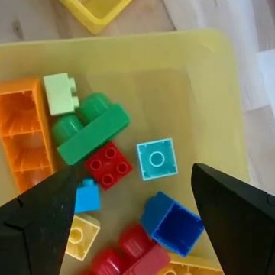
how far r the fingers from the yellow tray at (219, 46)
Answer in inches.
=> 5.6 inches
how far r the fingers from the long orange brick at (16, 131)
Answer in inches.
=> 4.5 inches
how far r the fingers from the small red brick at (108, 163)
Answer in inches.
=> 4.1 inches
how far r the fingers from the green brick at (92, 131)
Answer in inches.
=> 3.9 inches
